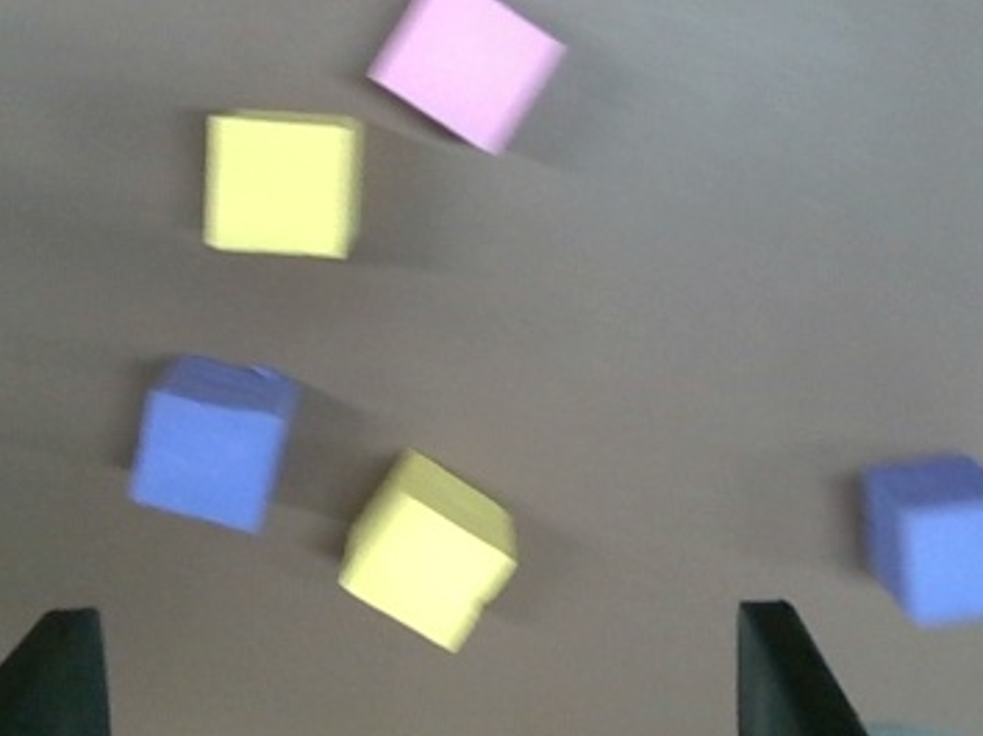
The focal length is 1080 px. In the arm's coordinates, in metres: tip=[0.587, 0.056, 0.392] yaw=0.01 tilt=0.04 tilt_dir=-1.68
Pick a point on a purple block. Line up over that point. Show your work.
Purple block: pixel (467, 62)
Where the gripper would land: (470, 224)
Offset right in the picture ≈ 0.002 m
Offset up in the picture ≈ 0.082 m
Picture right, in the arm's axes = (cos(yaw), sin(yaw)) = (cos(0.01), sin(0.01)) = (1.000, 0.010)
Picture up, in the arm's axes = (-sin(yaw), cos(yaw)) = (-0.010, 1.000)
Move = offset right × picture right + offset up × picture up = 0.002 × (1.000, 0.010) + 0.082 × (-0.010, 1.000) = (0.001, 0.082) m
Target = tip + move = (0.587, 0.056) + (0.001, 0.082) = (0.588, 0.138) m
Length of the move = √(0.001² + 0.082²) = 0.082 m
Lined up before the move (within 0.02 m)? 0.082 ≥ 0.02, so no
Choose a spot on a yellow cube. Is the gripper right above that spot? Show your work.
Yellow cube: pixel (281, 173)
Where the gripper would land: (470, 224)
Offset right in the picture ≈ -0.084 m
Offset up in the picture ≈ 0.034 m
Picture right, in the arm's axes = (cos(yaw), sin(yaw)) = (cos(0.01), sin(0.01)) = (1.000, 0.010)
Picture up, in the arm's axes = (-sin(yaw), cos(yaw)) = (-0.010, 1.000)
Move = offset right × picture right + offset up × picture up = -0.084 × (1.000, 0.010) + 0.034 × (-0.010, 1.000) = (-0.084, 0.033) m
Target = tip + move = (0.587, 0.056) + (-0.084, 0.033) = (0.503, 0.089) m
Length of the move = √((-0.084)² + 0.033²) = 0.090 m
Lined up (within 0.02 m)? 0.090 ≥ 0.02, so no
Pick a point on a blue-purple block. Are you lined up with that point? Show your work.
Blue-purple block: pixel (948, 534)
Where the gripper would land: (470, 224)
Offset right in the picture ≈ 0.231 m
Offset up in the picture ≈ -0.147 m
Picture right, in the arm's axes = (cos(yaw), sin(yaw)) = (cos(0.01), sin(0.01)) = (1.000, 0.010)
Picture up, in the arm's axes = (-sin(yaw), cos(yaw)) = (-0.010, 1.000)
Move = offset right × picture right + offset up × picture up = 0.231 × (1.000, 0.010) + (-0.147) × (-0.010, 1.000) = (0.232, -0.145) m
Target = tip + move = (0.587, 0.056) + (0.232, -0.145) = (0.819, -0.089) m
Length of the move = √(0.232² + (-0.145)²) = 0.274 m
Lined up (within 0.02 m)? 0.274 ≥ 0.02, so no
